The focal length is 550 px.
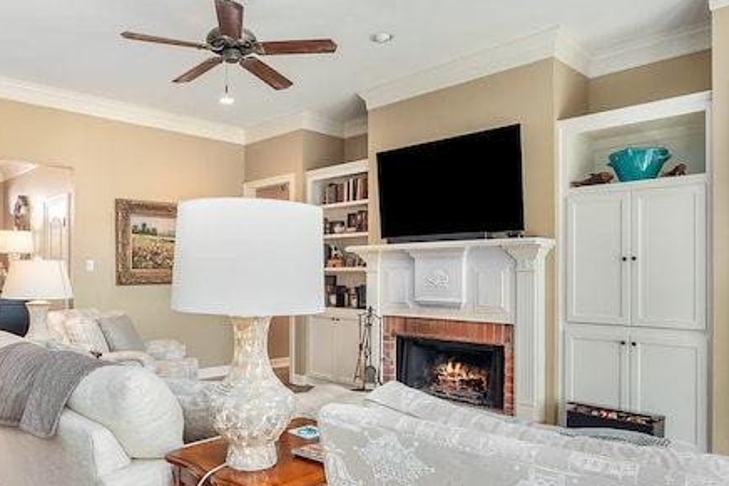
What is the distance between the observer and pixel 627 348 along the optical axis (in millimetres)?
3863

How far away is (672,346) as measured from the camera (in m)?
3.71

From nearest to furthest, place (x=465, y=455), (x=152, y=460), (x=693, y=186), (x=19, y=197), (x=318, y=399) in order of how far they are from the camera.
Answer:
(x=465, y=455), (x=152, y=460), (x=318, y=399), (x=693, y=186), (x=19, y=197)

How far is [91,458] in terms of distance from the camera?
63.1 inches

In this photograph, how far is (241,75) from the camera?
4743 millimetres

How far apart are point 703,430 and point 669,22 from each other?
2.71m

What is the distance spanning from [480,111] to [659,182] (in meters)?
1.40

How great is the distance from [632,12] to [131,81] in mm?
3914

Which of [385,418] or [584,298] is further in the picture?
[584,298]

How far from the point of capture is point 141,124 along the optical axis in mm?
5682

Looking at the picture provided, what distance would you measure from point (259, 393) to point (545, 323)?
124 inches

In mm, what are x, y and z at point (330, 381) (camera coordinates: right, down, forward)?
(-371, 1463, 5639)

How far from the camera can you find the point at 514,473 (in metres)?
0.94

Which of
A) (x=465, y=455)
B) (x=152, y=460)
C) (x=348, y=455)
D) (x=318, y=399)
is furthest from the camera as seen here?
(x=318, y=399)

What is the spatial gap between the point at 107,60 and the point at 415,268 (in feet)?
9.96

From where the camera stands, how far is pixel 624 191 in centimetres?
395

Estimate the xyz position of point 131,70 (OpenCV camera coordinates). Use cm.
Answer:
(-198, -145, 455)

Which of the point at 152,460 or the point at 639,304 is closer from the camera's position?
the point at 152,460

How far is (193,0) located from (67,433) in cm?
278

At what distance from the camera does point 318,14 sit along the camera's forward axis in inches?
147

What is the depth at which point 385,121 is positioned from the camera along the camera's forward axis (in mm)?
5166

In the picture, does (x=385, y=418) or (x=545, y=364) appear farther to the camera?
(x=545, y=364)

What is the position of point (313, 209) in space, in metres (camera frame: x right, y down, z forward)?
(-0.14, -0.09, 1.49)
